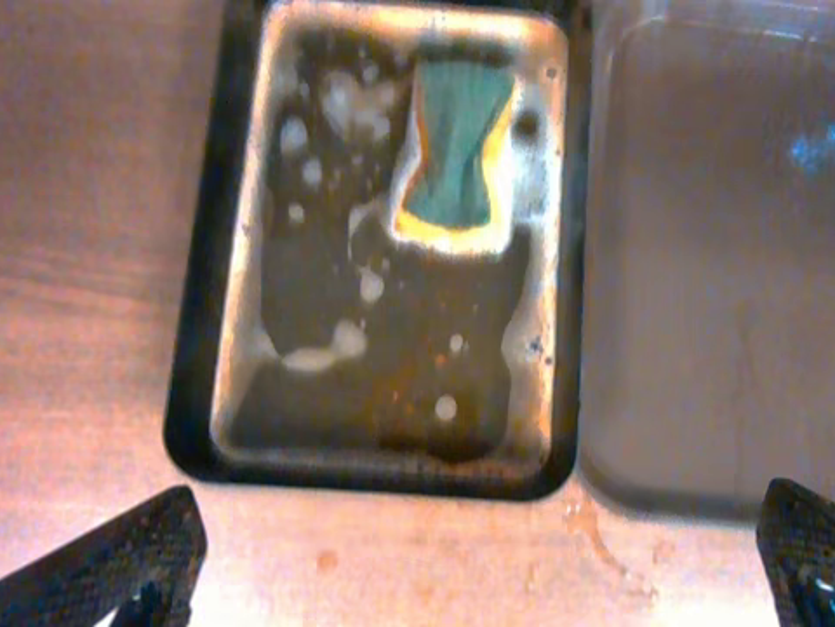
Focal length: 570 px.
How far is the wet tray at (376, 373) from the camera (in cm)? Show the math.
Real size: about 19.3 cm
Edges: (195, 234), (574, 258)
Size in the image = sqrt((574 - 195)^2 + (258 - 234)^2) = 380 px
Depth = focal length * real size / size in the image = 570 * 19.3 / 380 = 28.9 cm
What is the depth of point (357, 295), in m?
0.297
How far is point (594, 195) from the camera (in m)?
0.315
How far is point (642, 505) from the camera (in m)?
0.294
